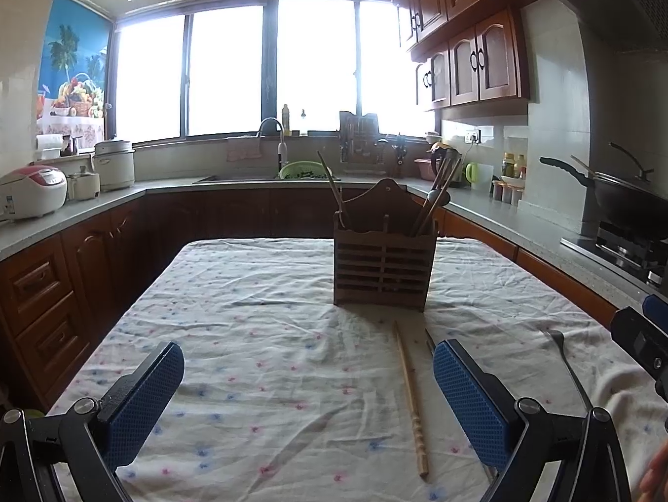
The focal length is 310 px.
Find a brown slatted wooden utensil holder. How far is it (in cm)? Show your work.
Position in the image: (379, 267)
Edges: (334, 257), (431, 265)
Apparent span = √((431 − 334)² + (265 − 257)²) = 97 px
Actual span ≈ 14.3 cm
Depth = focal length × actual span ÷ apparent span = 310 × 14.3 ÷ 97 = 45.7 cm
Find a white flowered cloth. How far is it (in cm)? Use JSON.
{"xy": [280, 457], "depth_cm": 20.9}
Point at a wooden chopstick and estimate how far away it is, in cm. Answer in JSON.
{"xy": [409, 370], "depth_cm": 30.6}
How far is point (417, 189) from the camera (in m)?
1.38
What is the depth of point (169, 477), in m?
0.17
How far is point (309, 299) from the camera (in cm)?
47.4
